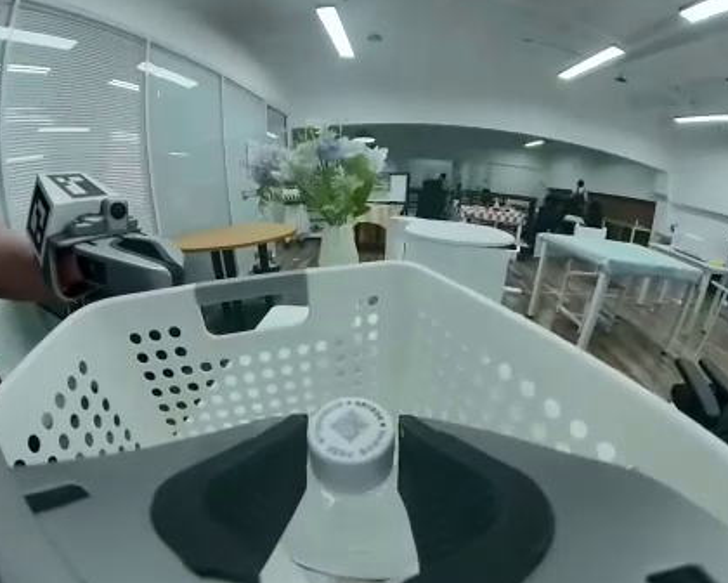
farther of the point at (494, 325) and the point at (394, 323):
the point at (394, 323)
camera range to the point at (316, 101):
4.02 m
the point at (385, 132) distance from lens:
4.58 m
the point at (479, 347) compared to the point at (390, 108), nearer:
the point at (479, 347)
the point at (316, 101) → the point at (385, 132) length:
1.42 m
the point at (259, 143) z distance from camera:
3.27 m
